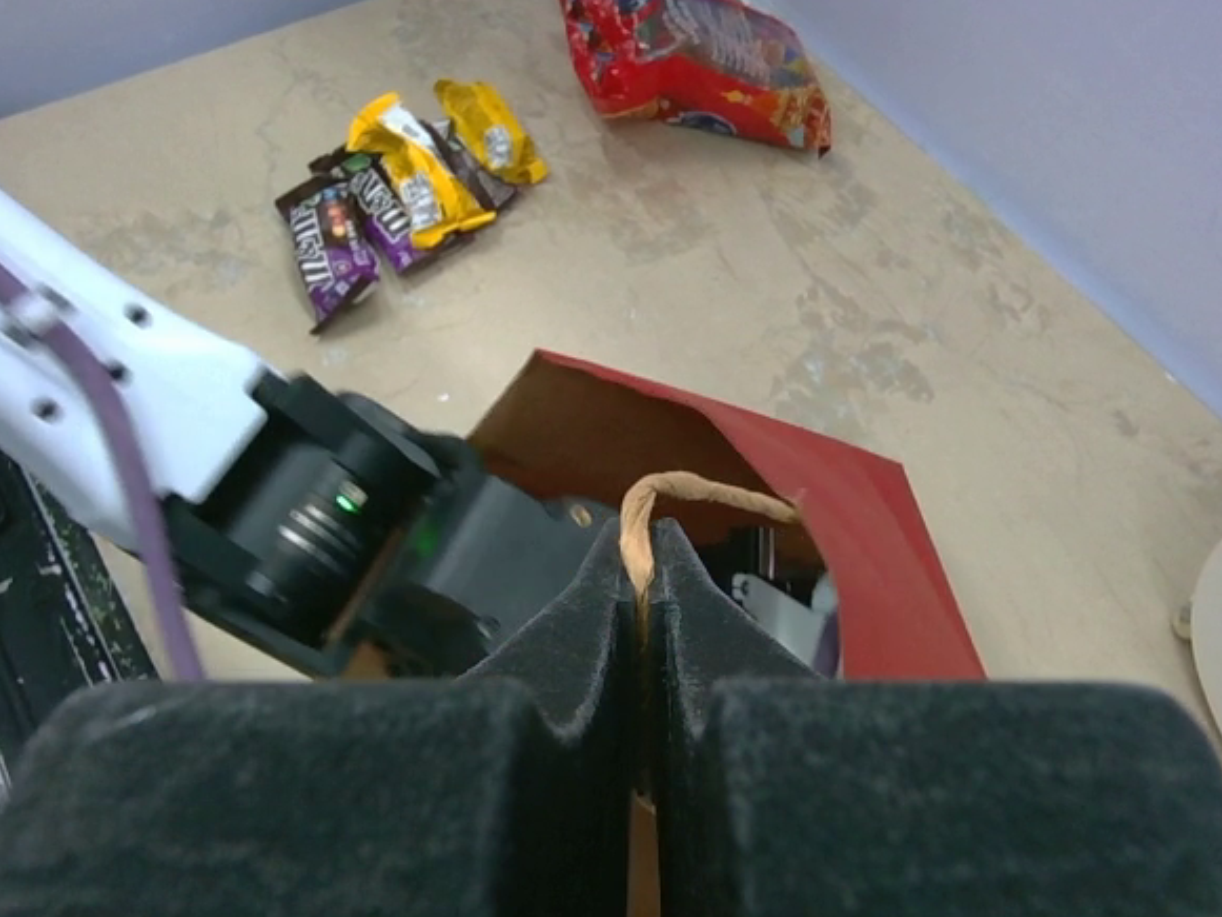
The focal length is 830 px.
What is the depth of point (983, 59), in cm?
66.2
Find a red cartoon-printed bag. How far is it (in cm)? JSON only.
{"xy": [669, 47], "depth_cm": 61.3}
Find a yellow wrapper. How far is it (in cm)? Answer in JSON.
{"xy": [489, 125], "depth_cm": 64.2}
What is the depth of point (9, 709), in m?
0.441
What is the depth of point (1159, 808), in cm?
3.1
